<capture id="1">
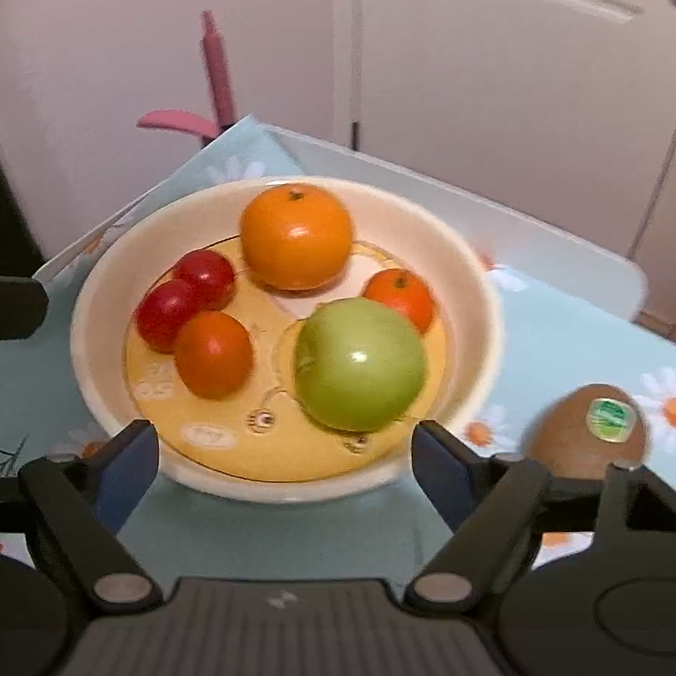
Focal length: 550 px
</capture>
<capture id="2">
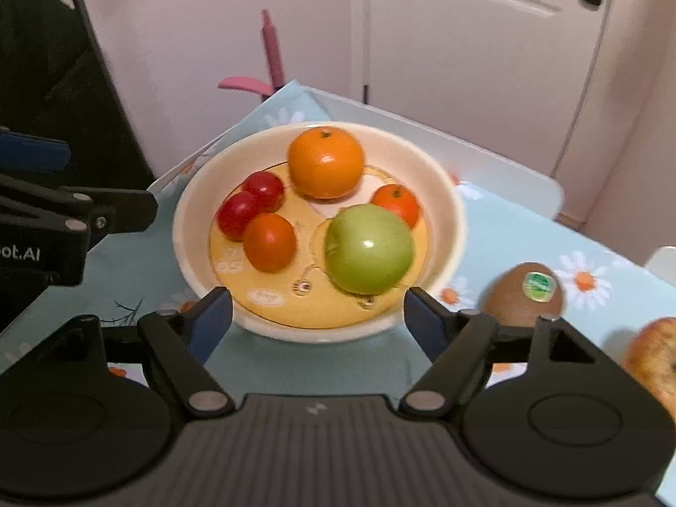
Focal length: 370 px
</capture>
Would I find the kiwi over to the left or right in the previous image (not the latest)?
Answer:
Right.
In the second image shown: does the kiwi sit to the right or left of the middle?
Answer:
Right.
